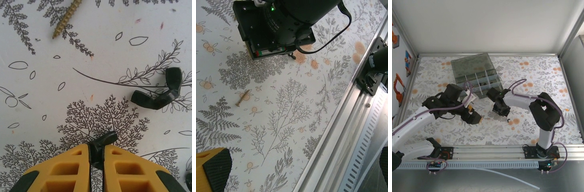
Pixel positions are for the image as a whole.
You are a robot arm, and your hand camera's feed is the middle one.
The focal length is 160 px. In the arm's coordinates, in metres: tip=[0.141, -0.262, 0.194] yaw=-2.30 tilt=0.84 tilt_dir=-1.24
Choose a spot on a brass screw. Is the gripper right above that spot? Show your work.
Brass screw: at (242, 97)
Where the gripper would land: (251, 145)
Error right in the image ≈ -0.020 m
Error up in the image ≈ 0.076 m
Image right, in the arm's axes = (cos(yaw), sin(yaw)) = (cos(-2.30), sin(-2.30)) = (-0.666, -0.746)
Image up, in the arm's axes = (-sin(yaw), cos(yaw)) = (0.746, -0.666)
Move = error right × image right + error up × image up = -0.020 × (-0.666, -0.746) + 0.076 × (0.746, -0.666) = (0.070, -0.036) m
Target = tip + move = (0.141, -0.262) + (0.070, -0.036) = (0.211, -0.298) m
Distance to move = √(0.070² + (-0.036)²) = 0.079 m
Lined up (within 0.02 m)? 0.079 ≥ 0.02, so no
